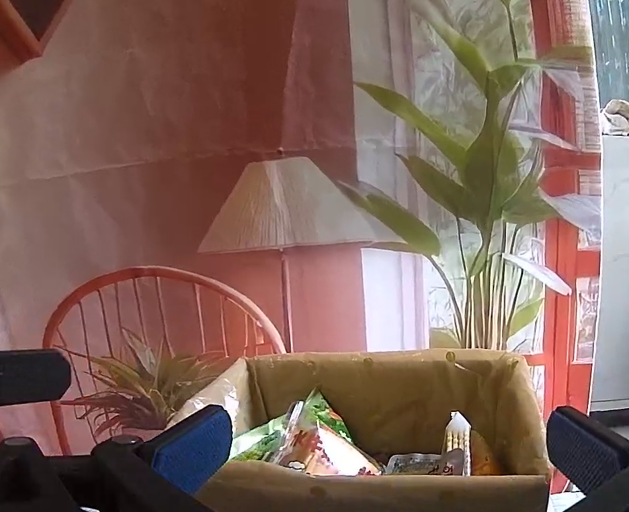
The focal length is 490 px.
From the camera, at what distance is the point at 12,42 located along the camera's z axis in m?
0.60

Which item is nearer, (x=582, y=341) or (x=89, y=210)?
(x=89, y=210)

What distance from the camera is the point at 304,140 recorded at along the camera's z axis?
2.116ft

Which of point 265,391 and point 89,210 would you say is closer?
point 265,391

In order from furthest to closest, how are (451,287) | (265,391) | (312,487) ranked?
1. (451,287)
2. (265,391)
3. (312,487)

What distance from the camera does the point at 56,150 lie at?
2.074ft

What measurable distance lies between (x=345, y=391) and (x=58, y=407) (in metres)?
0.50

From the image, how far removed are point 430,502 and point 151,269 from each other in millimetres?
506

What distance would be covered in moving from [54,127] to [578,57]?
2.560 feet

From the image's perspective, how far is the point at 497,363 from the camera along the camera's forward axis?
1.506 feet

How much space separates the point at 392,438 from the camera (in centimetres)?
49.4

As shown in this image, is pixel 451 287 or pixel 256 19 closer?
pixel 256 19

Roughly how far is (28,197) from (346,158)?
0.47 m

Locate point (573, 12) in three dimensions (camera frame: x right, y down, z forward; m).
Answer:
(0.384, -0.389, 0.623)

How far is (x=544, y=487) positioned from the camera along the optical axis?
0.27 m

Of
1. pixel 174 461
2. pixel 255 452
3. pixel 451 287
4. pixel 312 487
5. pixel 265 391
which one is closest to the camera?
pixel 174 461

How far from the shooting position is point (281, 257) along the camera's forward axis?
673 millimetres

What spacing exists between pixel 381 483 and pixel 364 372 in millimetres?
207

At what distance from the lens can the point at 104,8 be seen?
59.9 centimetres

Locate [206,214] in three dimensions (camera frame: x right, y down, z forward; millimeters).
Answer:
(-147, -56, 658)

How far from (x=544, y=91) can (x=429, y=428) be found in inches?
19.82

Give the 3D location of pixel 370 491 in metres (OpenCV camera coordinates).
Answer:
(0.033, 0.153, 0.295)

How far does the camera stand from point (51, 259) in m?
0.66
